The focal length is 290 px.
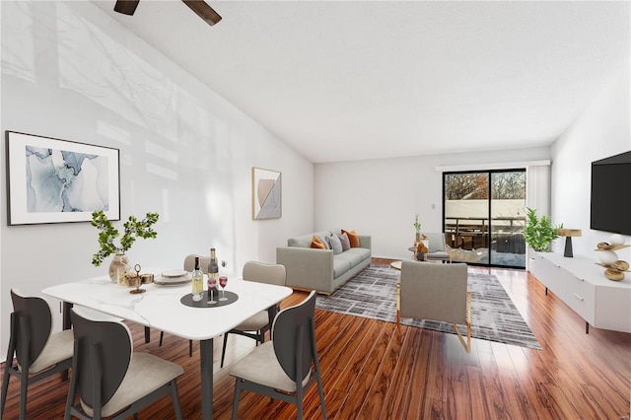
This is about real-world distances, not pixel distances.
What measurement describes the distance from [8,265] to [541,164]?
296 inches

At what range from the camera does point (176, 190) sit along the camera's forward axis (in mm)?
3959

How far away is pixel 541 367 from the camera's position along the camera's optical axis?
2383mm

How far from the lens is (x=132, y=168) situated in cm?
342

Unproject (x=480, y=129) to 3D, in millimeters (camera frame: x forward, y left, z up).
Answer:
(4895, -2754, 1340)

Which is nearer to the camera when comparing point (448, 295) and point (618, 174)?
point (448, 295)

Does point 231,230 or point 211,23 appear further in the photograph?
point 231,230

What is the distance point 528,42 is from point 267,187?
14.1 feet

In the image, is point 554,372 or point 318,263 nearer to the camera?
point 554,372

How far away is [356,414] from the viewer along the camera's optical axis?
1.87 metres

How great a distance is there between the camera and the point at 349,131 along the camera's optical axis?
546 cm

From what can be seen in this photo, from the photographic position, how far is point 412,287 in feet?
9.16

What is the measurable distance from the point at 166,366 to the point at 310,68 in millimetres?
3412

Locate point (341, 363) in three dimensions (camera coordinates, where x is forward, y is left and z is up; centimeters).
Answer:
(248, -22, -129)

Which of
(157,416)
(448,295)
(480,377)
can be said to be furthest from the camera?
(448,295)

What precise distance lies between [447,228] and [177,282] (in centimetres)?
573

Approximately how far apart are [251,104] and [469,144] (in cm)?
412

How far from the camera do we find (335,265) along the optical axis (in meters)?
4.38

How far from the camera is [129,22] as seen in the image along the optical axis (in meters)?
3.25

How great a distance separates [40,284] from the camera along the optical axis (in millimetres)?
2676

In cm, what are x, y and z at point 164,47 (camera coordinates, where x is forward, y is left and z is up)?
(362, 187, 200)

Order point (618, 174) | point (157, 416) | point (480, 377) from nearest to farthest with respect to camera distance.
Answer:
point (157, 416)
point (480, 377)
point (618, 174)

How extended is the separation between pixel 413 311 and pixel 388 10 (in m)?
2.80
